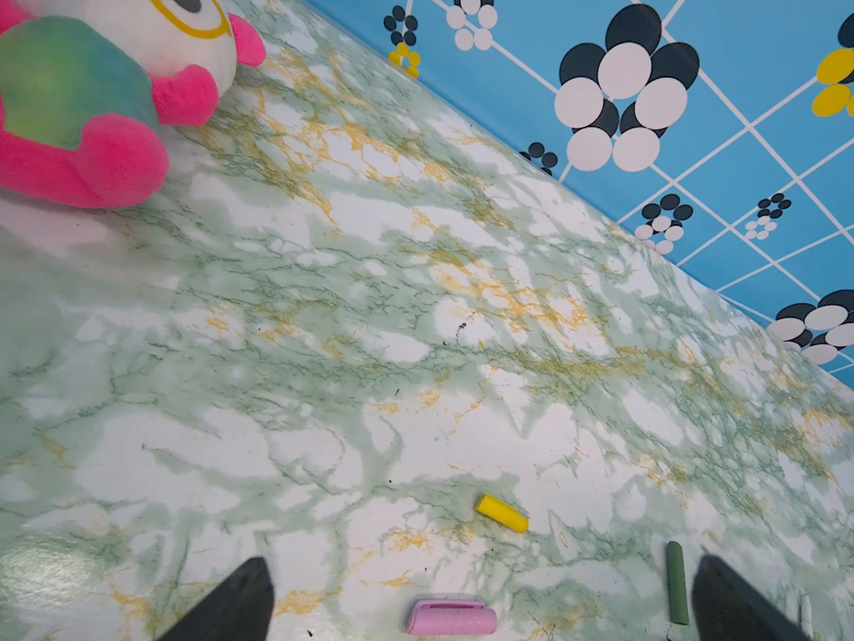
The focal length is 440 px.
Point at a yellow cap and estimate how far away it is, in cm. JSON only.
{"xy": [503, 512], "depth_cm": 31.6}
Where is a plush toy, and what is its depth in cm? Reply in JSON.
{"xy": [58, 80], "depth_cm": 22.9}
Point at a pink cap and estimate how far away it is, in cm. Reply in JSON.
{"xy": [450, 619], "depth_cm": 26.8}
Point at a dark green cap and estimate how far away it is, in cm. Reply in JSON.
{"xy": [675, 581], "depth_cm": 37.5}
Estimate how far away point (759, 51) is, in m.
0.452
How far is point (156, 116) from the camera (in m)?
0.273
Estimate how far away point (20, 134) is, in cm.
22.2
